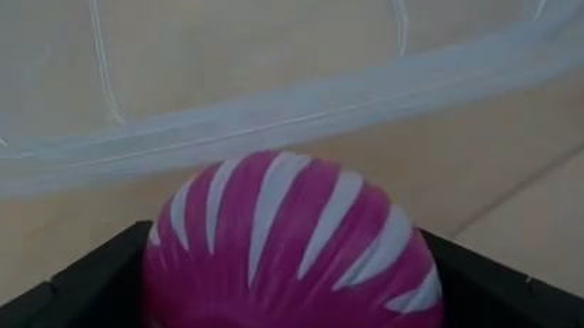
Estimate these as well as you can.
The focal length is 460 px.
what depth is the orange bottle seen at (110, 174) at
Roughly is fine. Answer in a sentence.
I'd need a view that shows the orange bottle, and this one doesn't.
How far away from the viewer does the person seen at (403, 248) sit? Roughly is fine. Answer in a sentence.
I can't see the person here.
